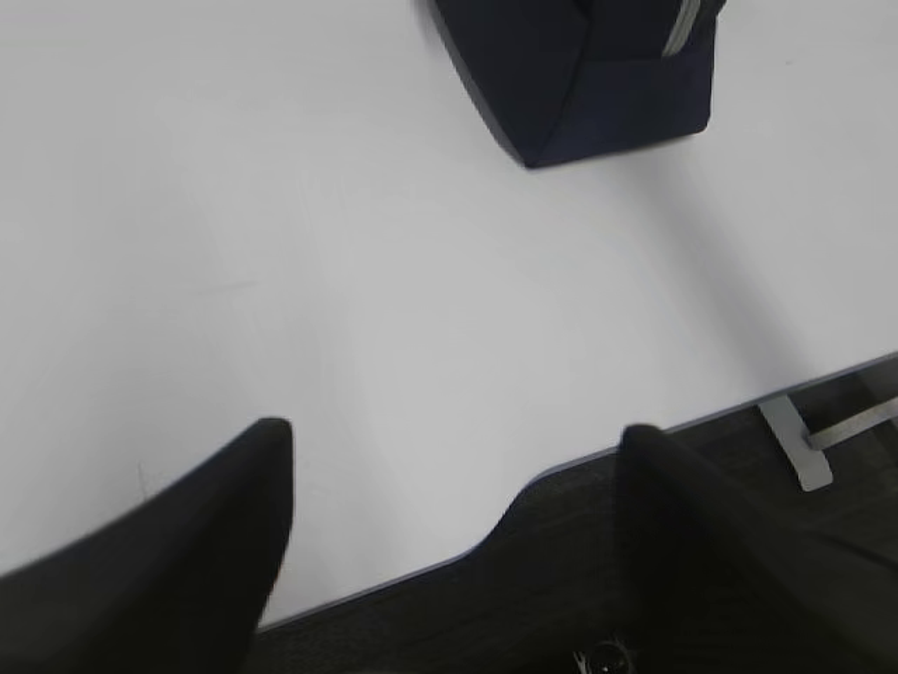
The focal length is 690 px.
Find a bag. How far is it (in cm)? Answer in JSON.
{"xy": [578, 77], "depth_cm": 41.1}
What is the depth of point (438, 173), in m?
0.47
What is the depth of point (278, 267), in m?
0.42
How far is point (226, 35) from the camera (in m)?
0.53
